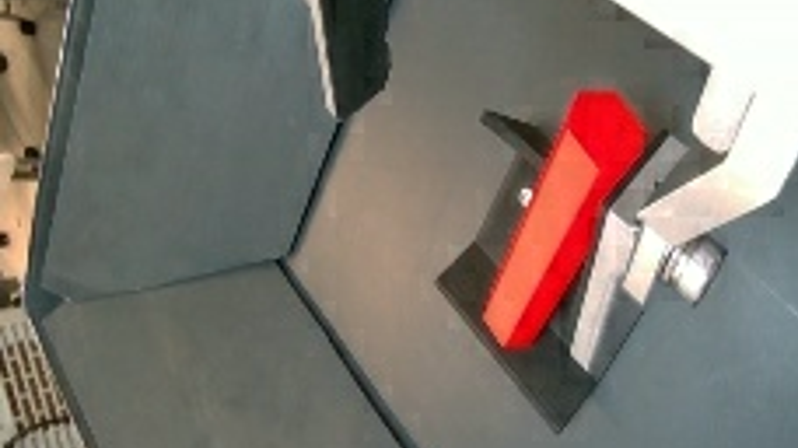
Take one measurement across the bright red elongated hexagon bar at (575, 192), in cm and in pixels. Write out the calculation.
True size ≈ 15.0 cm
Edges: (500, 344), (622, 99)
Size in pixels = √((622 - 500)² + (344 - 99)²) = 274 px
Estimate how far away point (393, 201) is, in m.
0.46
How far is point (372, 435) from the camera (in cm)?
47.1
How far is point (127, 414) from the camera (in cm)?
48.7
